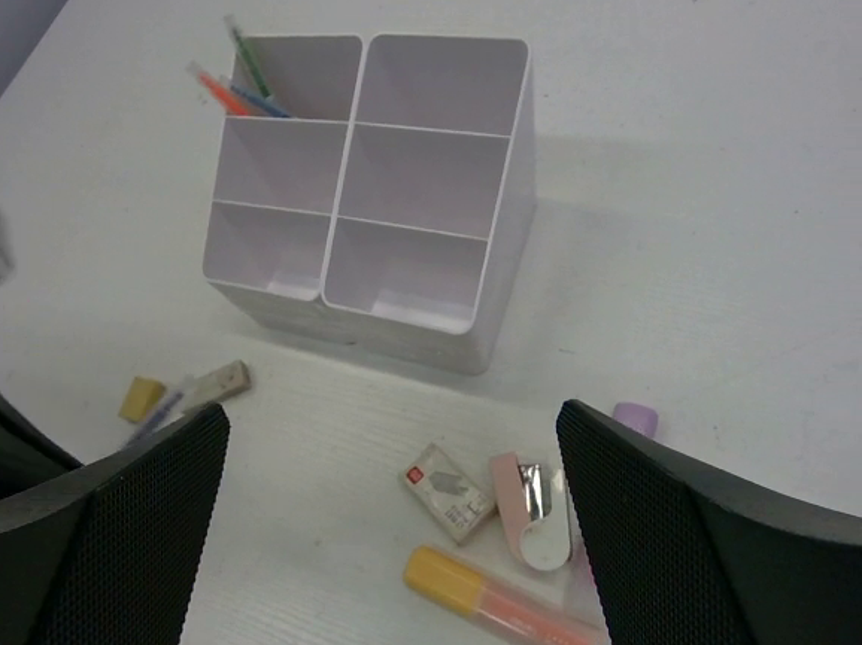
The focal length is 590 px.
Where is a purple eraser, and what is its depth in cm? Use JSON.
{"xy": [645, 416], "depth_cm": 32.0}
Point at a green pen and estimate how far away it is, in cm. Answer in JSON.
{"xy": [237, 36], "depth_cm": 36.6}
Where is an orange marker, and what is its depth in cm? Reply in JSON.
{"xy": [233, 106], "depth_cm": 37.3}
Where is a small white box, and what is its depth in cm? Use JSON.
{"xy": [370, 222], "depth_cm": 33.4}
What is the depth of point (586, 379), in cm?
35.6
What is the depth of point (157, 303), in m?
0.480
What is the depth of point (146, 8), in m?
0.676
